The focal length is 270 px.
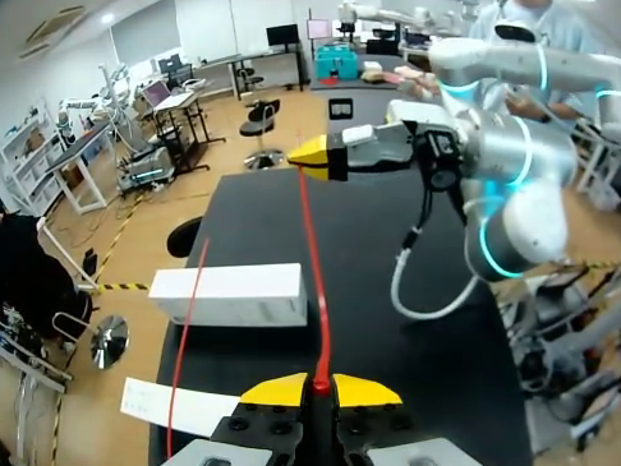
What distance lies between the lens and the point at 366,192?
73.6 centimetres

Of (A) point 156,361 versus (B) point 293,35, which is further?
(B) point 293,35

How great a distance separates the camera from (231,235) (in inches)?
25.98

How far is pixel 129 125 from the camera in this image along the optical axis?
215.2cm

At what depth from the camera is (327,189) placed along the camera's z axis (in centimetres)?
75.7

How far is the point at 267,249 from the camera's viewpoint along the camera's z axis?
0.61 m

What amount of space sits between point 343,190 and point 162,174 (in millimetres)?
2246

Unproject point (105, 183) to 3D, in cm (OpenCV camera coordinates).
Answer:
(-272.2, -73.6, 280.0)

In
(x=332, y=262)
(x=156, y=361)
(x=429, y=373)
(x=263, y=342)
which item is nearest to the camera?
(x=429, y=373)

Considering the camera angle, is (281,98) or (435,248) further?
(281,98)

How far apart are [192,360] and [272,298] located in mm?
221

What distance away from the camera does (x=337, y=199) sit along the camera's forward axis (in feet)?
2.36

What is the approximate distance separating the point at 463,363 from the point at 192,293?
19.21 inches

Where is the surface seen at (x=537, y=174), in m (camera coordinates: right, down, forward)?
(0.294, -0.088, 0.258)

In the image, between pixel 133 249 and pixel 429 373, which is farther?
pixel 133 249

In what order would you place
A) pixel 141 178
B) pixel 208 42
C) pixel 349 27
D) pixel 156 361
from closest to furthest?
pixel 156 361
pixel 141 178
pixel 349 27
pixel 208 42

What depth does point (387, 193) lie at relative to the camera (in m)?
0.72

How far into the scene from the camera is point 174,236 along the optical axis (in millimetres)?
893

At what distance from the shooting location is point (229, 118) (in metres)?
3.53

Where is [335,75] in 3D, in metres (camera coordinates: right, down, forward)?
(0.155, -1.095, 1.645)

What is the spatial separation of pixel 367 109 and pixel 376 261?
1.39 m

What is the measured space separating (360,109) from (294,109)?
212.1cm

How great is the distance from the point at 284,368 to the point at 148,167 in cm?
255.4
